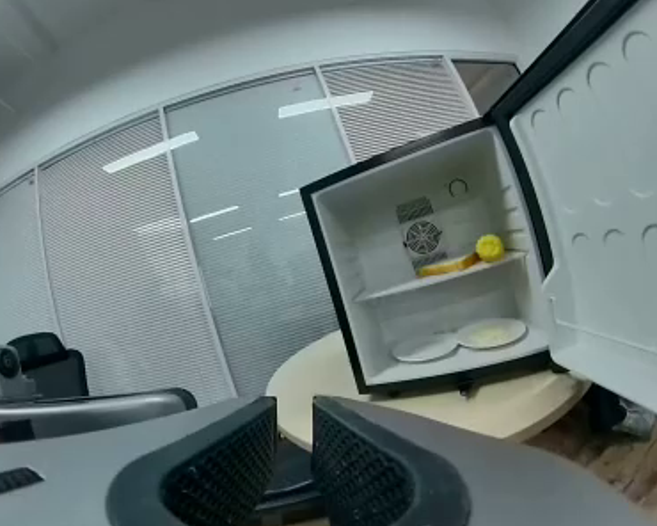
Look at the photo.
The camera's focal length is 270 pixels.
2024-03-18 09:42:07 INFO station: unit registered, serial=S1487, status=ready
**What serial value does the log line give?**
S1487

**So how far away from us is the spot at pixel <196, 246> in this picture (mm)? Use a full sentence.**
The camera's distance to the spot at pixel <196, 246> comes out to 1450 mm.

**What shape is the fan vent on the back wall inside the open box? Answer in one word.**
Round

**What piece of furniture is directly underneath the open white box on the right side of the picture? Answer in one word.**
Table

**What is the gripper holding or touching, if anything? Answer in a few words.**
Nothing, it is empty

